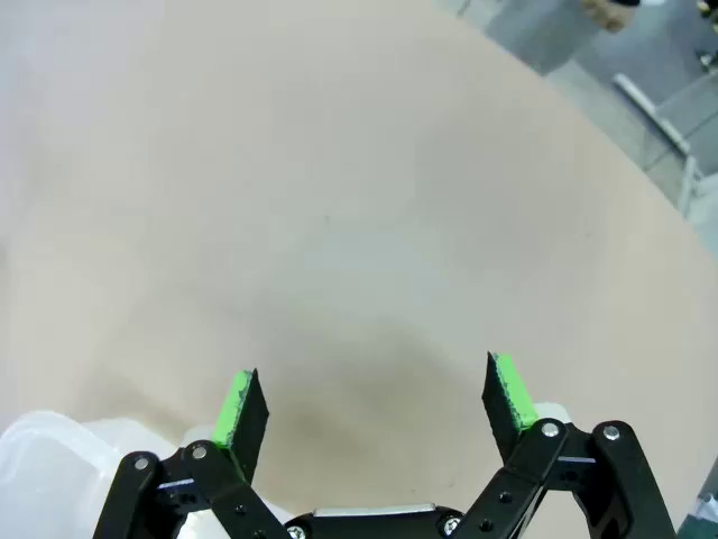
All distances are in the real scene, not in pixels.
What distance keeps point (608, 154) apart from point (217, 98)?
1.015 ft

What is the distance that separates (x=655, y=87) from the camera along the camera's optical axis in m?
1.290

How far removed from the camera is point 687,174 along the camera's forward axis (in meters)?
1.364

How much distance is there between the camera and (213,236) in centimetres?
24.1

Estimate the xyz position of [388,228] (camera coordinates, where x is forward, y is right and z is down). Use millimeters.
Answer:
(256, 19, -31)

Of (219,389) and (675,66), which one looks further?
(675,66)

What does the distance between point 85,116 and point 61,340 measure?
0.162 meters

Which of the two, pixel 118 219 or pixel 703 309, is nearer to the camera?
pixel 118 219

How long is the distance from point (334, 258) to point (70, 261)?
181 millimetres

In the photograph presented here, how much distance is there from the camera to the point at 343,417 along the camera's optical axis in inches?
9.45

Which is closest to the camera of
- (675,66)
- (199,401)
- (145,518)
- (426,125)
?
(145,518)

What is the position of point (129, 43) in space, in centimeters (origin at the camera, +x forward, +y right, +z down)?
(24.7, -18.0, -18.4)

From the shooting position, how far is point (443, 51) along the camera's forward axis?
278 mm

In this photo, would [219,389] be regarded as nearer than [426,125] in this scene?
Yes

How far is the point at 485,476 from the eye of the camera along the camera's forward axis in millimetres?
247

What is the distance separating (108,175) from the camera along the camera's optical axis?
0.774 feet

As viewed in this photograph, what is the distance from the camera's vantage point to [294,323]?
0.795 feet

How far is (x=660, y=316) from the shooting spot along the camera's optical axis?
0.279m

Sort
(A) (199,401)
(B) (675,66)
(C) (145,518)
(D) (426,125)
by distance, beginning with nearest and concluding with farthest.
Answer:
(C) (145,518) < (A) (199,401) < (D) (426,125) < (B) (675,66)

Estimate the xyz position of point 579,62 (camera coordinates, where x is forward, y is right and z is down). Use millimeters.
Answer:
(1339, 902, -882)

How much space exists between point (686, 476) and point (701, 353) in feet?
0.403

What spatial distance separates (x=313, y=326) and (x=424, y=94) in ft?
0.583

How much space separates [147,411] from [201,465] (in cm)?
16.8
